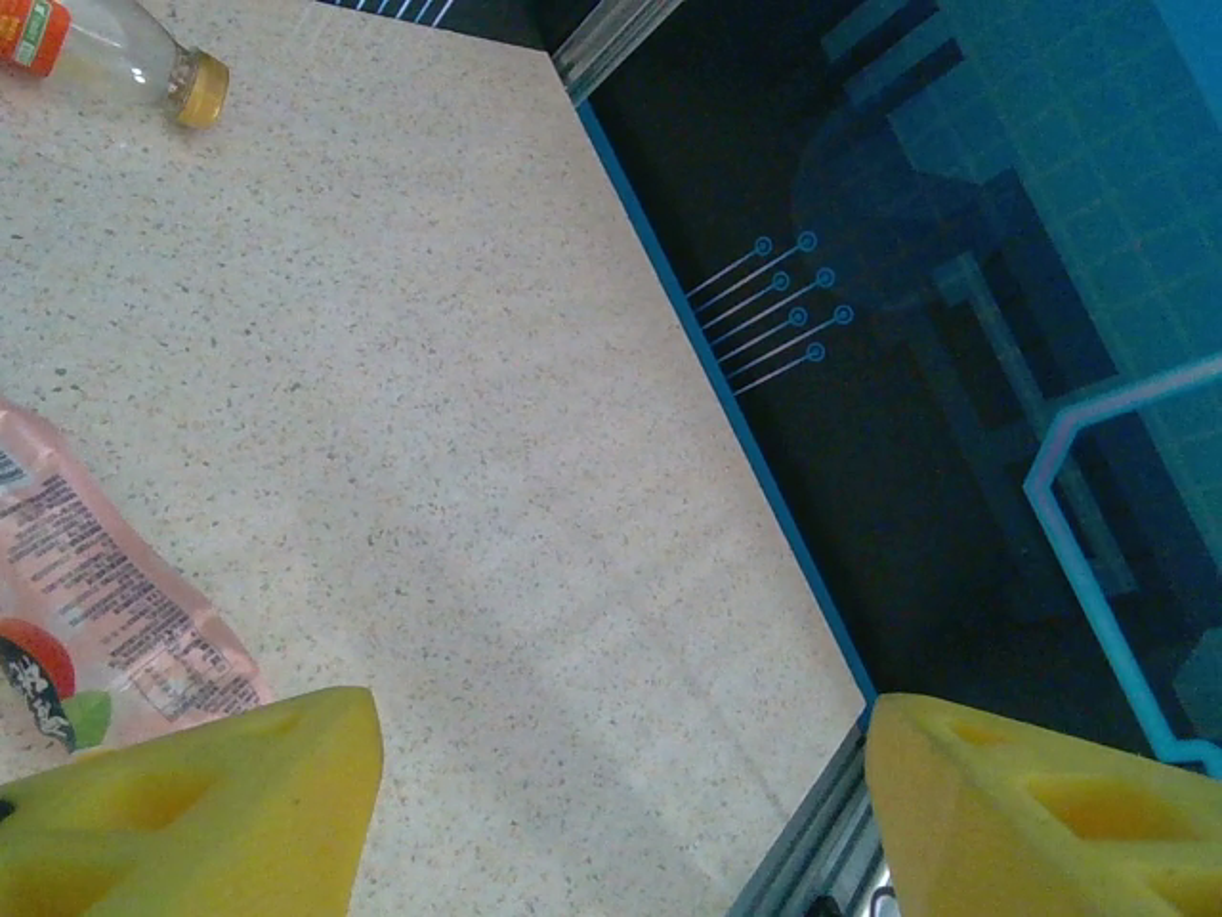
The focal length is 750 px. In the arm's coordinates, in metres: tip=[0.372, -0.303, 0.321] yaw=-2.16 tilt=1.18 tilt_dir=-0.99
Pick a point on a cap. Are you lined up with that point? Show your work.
Cap: at (205, 96)
Going straight down, the gripper lands at: (79, 841)
Offset right in the picture ≈ -0.070 m (measured in the arm's xy plane; from this camera angle, the point appears right of the landing spot)
Offset up in the picture ≈ 0.356 m
Picture right, in the arm's axes = (cos(yaw), sin(yaw)) = (cos(-2.16), sin(-2.16)) = (-0.556, -0.831)
Picture up, in the arm's axes = (-sin(yaw), cos(yaw)) = (0.831, -0.556)
Move = offset right * picture right + offset up * picture up = -0.070 * (-0.556, -0.831) + 0.356 * (0.831, -0.556) = (0.335, -0.140) m
Target = tip + move = (0.372, -0.303) + (0.335, -0.140) = (0.707, -0.443) m
Length of the move = sqrt(0.335^2 + (-0.140)^2) = 0.363 m
Lined up (within 0.02 m)? 0.363 >= 0.02, so no
